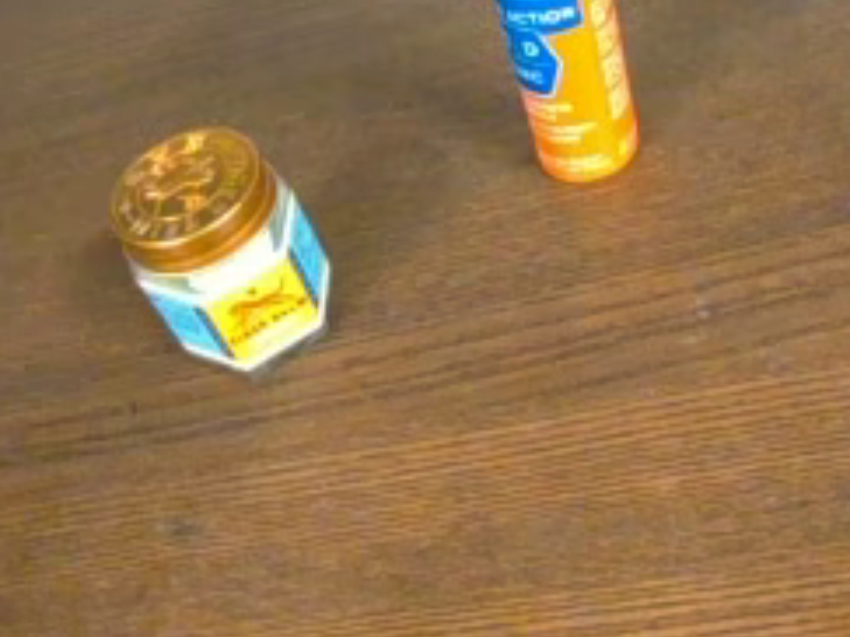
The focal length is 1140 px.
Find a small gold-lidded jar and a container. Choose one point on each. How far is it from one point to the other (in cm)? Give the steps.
Small gold-lidded jar: at (211, 222), depth ≈ 26.1 cm
Container: at (578, 141), depth ≈ 29.7 cm
Offset across the image ≈ 9.1 cm
Depth offset = 29.7 - 26.1 = 3.6 cm
Total distance = √(offset across the image² + depth offset²) = √(9.1² + 3.6²) = 9.8 cm
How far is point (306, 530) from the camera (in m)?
0.260
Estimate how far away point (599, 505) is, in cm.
24.4
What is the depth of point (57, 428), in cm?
30.1
